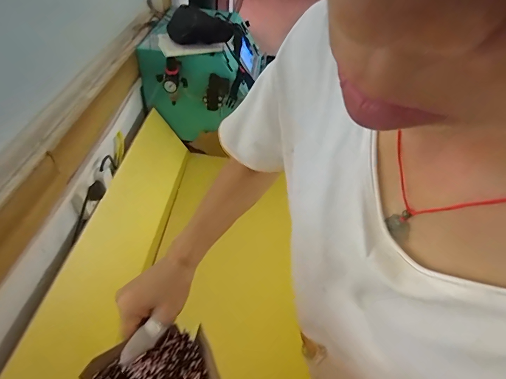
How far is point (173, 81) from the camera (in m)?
0.924
